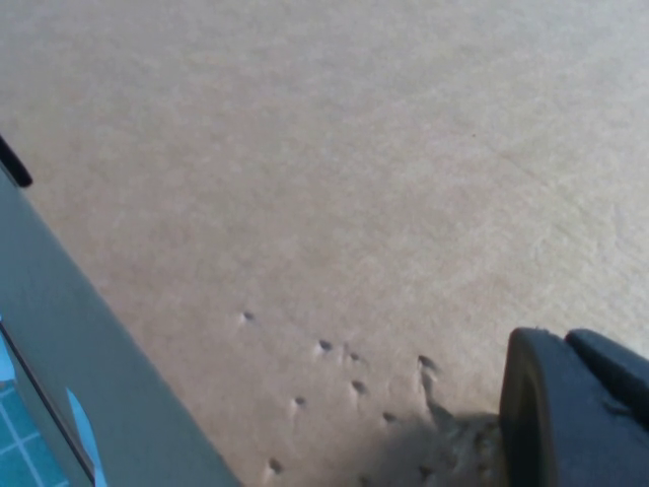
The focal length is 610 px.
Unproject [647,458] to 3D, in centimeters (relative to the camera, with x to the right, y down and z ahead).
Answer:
(4.0, 2.5, 7.6)

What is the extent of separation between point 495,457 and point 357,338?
0.034m

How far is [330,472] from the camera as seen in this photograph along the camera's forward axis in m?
0.108

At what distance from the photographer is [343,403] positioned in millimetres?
116

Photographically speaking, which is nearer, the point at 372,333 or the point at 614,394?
the point at 614,394

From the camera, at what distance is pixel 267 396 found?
11.5 cm

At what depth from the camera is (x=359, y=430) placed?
4.45 inches

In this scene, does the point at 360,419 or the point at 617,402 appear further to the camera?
the point at 360,419

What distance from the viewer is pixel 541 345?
11.2cm

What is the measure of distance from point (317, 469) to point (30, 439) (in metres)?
0.320

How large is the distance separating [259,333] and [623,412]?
0.066 metres

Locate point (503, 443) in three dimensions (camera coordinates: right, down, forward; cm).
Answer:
(3.4, 3.6, 11.5)

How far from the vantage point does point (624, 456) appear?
0.076 m

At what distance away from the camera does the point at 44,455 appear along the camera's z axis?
1.199 feet

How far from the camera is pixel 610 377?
0.097m

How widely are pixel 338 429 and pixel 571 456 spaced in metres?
0.046

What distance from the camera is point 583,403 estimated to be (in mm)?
89

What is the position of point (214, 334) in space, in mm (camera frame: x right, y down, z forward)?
(-21, 16, 122)

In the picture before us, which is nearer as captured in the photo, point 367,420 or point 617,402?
point 617,402

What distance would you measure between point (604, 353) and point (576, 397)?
0.014m

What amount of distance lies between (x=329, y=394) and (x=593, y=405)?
0.154ft
